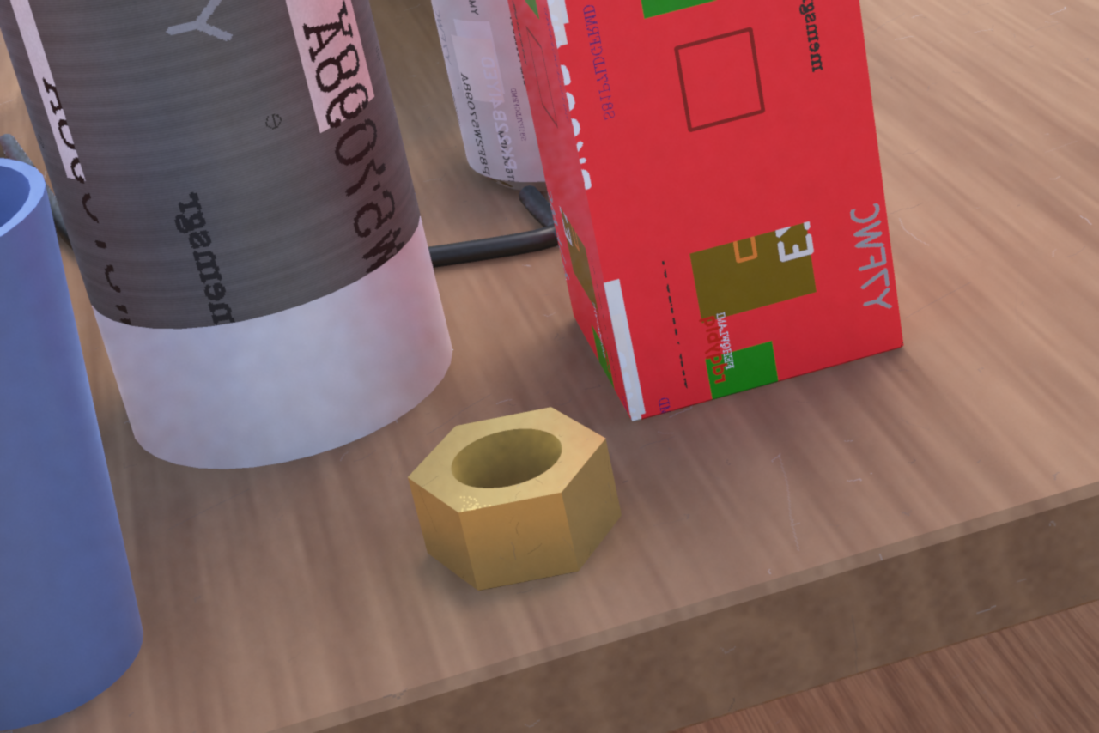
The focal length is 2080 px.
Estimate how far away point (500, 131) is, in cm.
62.9
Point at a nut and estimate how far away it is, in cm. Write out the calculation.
Location: (521, 515)
Edge pixels: (418, 518), (613, 479)
Size in pixels = sqrt((613 - 418)**2 + (518 - 479)**2) = 199 px
Physical size ~ 4.4 cm
Distance from the camera = focal length * physical size / size in pixels = 2080 * 4.4 / 199 = 46.0 cm
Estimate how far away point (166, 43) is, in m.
0.467
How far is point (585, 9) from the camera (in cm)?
45.5
